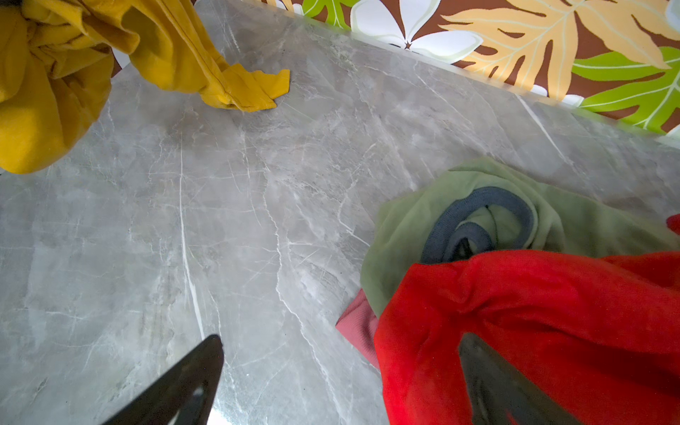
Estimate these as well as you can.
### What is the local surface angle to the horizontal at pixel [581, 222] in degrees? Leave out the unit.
3

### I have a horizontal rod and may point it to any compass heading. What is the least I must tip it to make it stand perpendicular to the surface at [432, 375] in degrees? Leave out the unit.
51

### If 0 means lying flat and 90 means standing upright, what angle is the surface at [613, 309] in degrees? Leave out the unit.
55

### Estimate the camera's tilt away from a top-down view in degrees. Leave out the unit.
23

